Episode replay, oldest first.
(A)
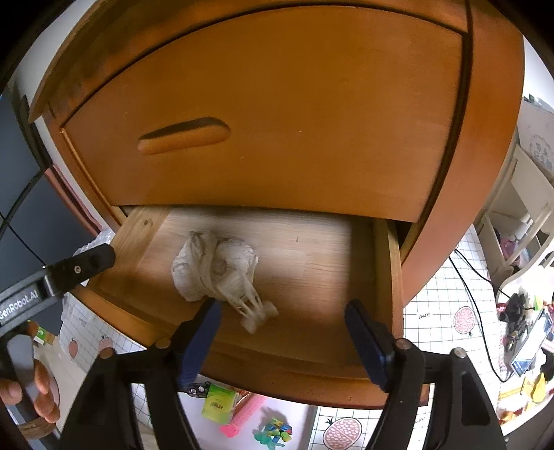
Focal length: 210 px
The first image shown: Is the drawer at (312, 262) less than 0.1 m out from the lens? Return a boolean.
False
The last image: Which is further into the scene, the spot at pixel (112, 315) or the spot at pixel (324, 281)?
spot at pixel (324, 281)
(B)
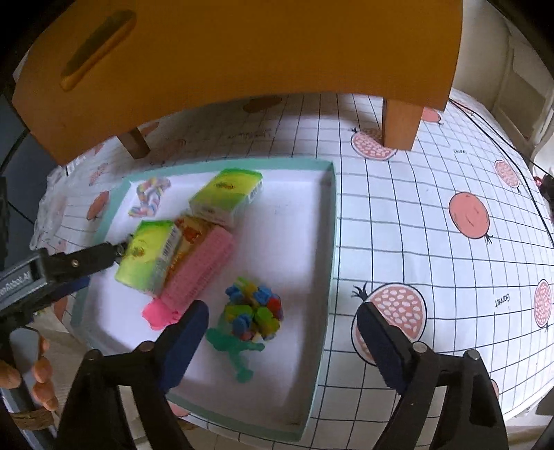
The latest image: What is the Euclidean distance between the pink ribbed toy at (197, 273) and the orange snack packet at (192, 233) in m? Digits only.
0.039
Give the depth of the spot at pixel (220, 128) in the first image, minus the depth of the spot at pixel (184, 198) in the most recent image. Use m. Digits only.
-0.109
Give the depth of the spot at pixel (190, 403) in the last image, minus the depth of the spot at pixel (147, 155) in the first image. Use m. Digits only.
-0.030
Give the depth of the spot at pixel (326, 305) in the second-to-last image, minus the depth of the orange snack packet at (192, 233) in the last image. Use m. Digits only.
0.041
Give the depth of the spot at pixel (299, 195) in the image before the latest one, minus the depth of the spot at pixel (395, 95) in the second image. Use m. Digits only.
0.088
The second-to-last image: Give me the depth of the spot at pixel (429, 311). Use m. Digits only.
0.345
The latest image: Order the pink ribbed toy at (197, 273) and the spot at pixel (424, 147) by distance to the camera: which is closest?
pink ribbed toy at (197, 273)
